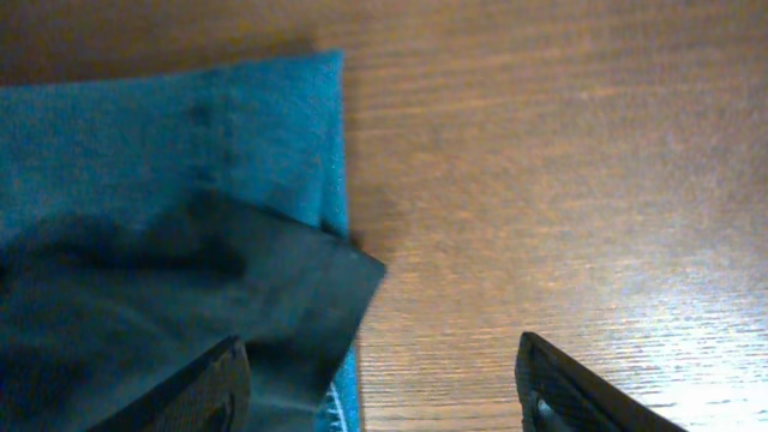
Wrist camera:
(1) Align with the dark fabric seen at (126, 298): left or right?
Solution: The dark fabric seen at (126, 298) is positioned to the gripper's left.
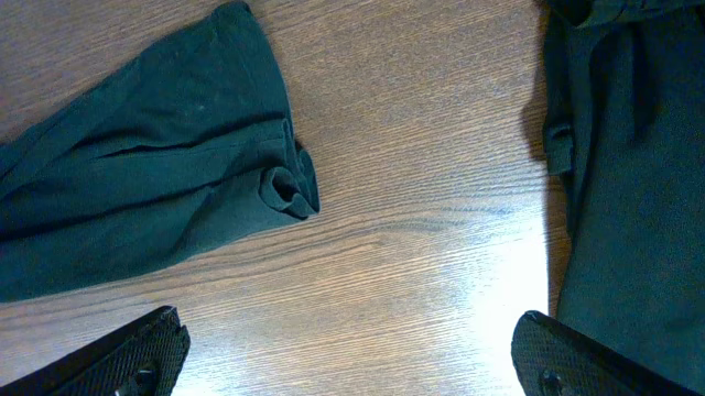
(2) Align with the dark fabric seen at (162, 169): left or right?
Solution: The dark fabric seen at (162, 169) is positioned to the gripper's left.
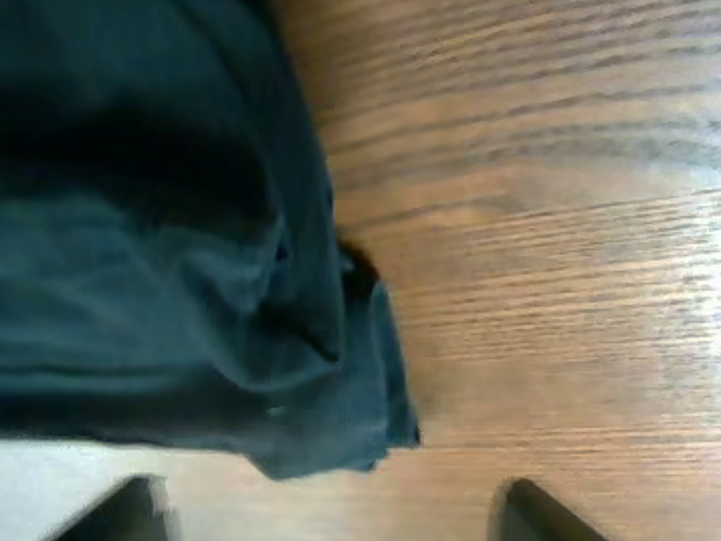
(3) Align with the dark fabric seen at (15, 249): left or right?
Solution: The dark fabric seen at (15, 249) is positioned to the gripper's left.
